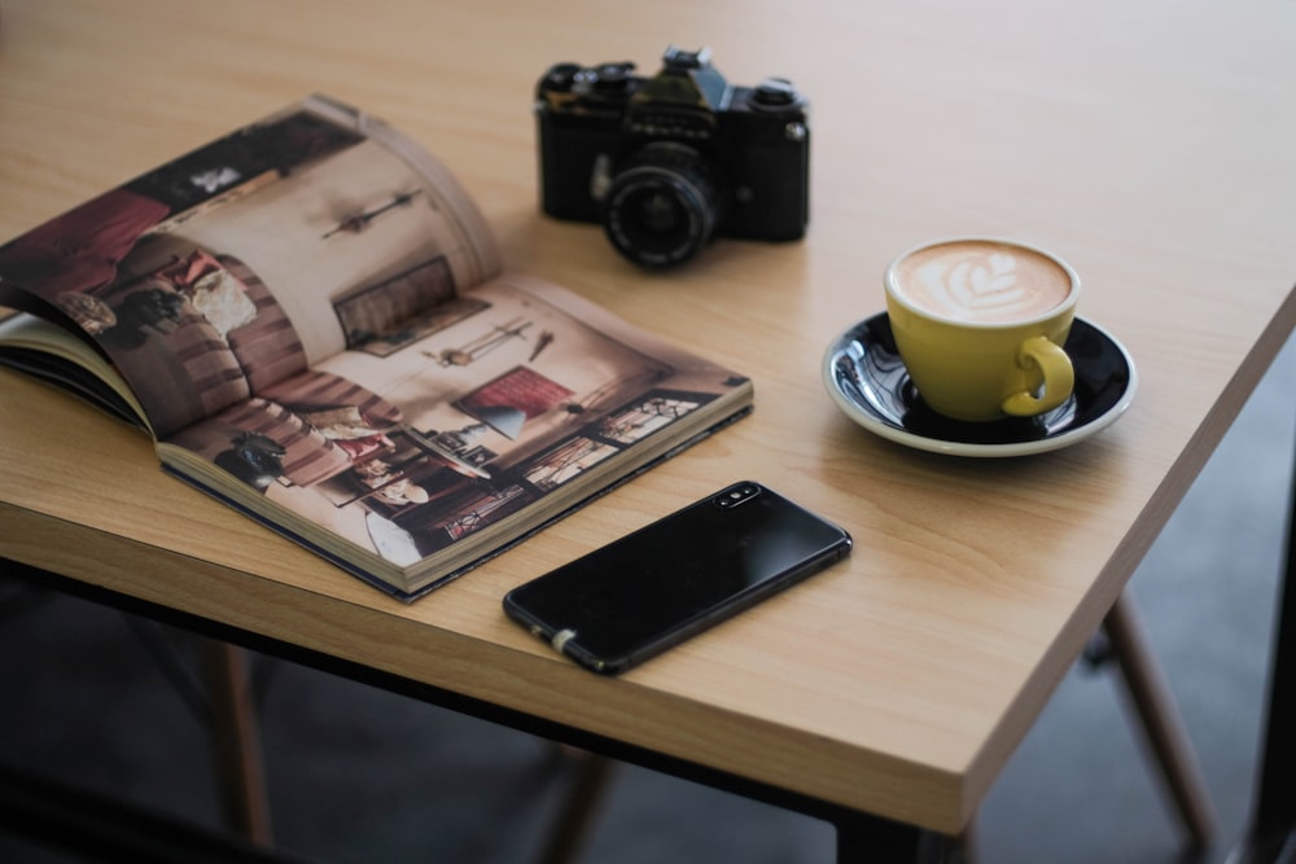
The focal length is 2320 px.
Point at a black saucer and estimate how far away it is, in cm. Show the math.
Location: (924, 429)
Endpoints: (828, 390), (1129, 403)
Size in the image = sqrt((1129 - 828)^2 + (403 - 390)^2) = 301 px
Actual size ≈ 14.4 cm
Depth = focal length * actual size / size in the image = 2320 * 14.4 / 301 = 111.0 cm
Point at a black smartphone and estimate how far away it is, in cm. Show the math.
Location: (675, 577)
Endpoints: (530, 631), (828, 522)
Size in the image = sqrt((828 - 530)^2 + (631 - 522)^2) = 317 px
Actual size ≈ 13.9 cm
Depth = focal length * actual size / size in the image = 2320 * 13.9 / 317 = 101.7 cm
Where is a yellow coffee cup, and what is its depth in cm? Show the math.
Location: (983, 325)
Endpoints: (897, 258), (1068, 393)
Size in the image = sqrt((1068 - 897)^2 + (393 - 258)^2) = 218 px
Actual size ≈ 10.2 cm
Depth = focal length * actual size / size in the image = 2320 * 10.2 / 218 = 108.6 cm
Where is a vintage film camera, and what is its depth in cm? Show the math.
Location: (673, 156)
Endpoints: (541, 137), (808, 174)
Size in the image = sqrt((808 - 541)^2 + (174 - 137)^2) = 270 px
Actual size ≈ 14.7 cm
Depth = focal length * actual size / size in the image = 2320 * 14.7 / 270 = 126.3 cm
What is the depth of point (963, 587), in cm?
100.8
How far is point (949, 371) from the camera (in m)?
1.076
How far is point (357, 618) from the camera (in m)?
1.017
